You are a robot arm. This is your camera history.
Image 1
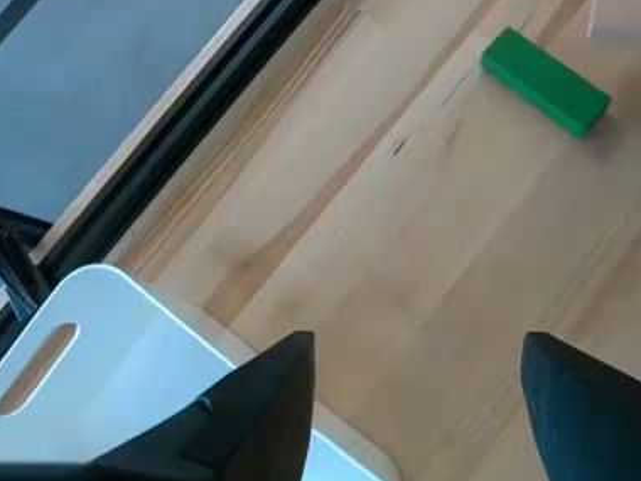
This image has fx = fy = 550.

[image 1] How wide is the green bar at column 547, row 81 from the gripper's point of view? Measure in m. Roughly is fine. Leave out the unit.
0.03
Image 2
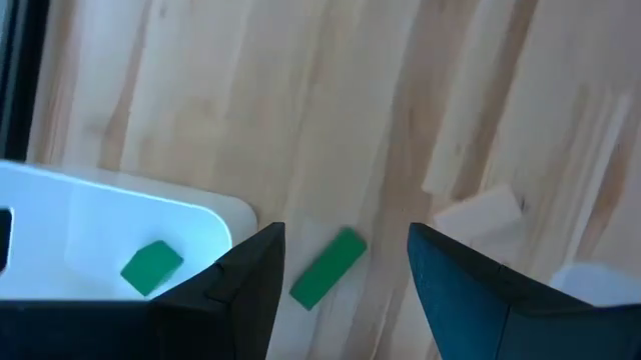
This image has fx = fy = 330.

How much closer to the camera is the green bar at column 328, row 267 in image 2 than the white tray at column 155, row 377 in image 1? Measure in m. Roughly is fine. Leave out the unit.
0.05
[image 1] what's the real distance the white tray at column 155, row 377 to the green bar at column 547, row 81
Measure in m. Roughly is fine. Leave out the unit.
0.28
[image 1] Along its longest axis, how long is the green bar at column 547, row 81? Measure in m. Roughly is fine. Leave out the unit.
0.07
